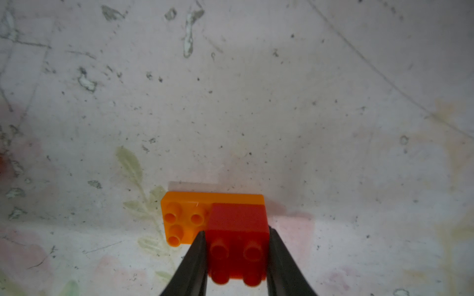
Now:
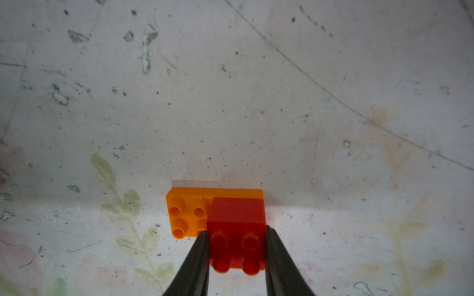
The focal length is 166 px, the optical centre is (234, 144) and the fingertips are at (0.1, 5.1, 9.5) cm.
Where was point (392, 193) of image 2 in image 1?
[448, 195]
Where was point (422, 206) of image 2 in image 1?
out of view
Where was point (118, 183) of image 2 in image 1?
[145, 179]
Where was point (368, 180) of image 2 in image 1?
[423, 180]
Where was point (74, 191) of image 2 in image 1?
[95, 187]
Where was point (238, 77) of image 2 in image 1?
[291, 63]
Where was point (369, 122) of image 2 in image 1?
[431, 116]
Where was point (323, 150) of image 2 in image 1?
[378, 146]
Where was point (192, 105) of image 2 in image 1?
[235, 94]
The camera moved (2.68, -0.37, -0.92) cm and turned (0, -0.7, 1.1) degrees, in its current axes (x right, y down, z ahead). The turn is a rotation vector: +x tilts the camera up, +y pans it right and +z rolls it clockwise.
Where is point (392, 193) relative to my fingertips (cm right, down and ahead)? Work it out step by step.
Same point in image 1: (448, 195)
Lens distortion: small
Corrected for the turn = (448, 195) rotated by (0, 0.7, -1.1) degrees = (454, 192)
Shift in x = 454 - 392 = 62 px
Pixels from centre = 454 - 234 = 220 px
Depth = (focal length · move right - pixels from centre · move ahead) / shift = (166 · 2.68 - 220 · (-0.92)) / 62 = (444.88 - (-202.4)) / 62 = 647.28 / 62 = 10.4 cm
Right of the camera ≈ 9.9 cm
Down from the camera ≈ 2.9 cm
Offset = (right, down, depth) - fingertips = (9.9, 2.9, 10.4) - (0.1, 5.1, 9.5) = (9.8, -2.2, 0.9) cm
Between the fingers? no
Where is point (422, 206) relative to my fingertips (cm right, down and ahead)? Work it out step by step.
Same point in image 1: out of view, so can't triangulate
Estimated depth ≈ 10.5 cm
Right of the camera ≈ 11.9 cm
Down from the camera ≈ 3.7 cm
Offset = (right, down, depth) - fingertips = (11.9, 3.7, 10.5) - (0.1, 5.1, 9.5) = (11.8, -1.4, 1.0) cm
Between the fingers? no
